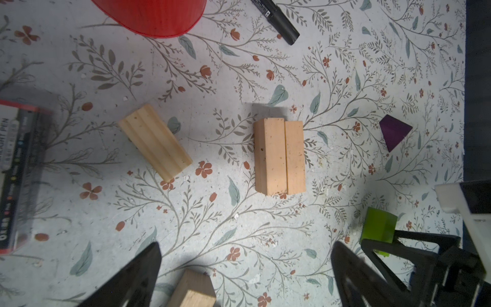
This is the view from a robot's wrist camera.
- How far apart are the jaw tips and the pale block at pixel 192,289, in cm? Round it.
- roughly 9 cm
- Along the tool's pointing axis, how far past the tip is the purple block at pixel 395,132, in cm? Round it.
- 20 cm more.
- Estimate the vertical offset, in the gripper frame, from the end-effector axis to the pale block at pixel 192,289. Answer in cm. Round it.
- The up/down move of the end effector in its own frame that lines it up with the pale block at pixel 192,289 is 8 cm down.
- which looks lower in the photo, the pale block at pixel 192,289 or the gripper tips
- The pale block at pixel 192,289 is lower in the photo.
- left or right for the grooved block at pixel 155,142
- That's left.
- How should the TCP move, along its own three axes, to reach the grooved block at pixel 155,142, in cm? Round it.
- You'd move 8 cm to the left, 3 cm up and 8 cm forward.
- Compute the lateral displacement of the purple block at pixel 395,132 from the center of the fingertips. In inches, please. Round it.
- Something like 10 in to the right.
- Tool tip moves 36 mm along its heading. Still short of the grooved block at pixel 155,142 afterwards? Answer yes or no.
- yes
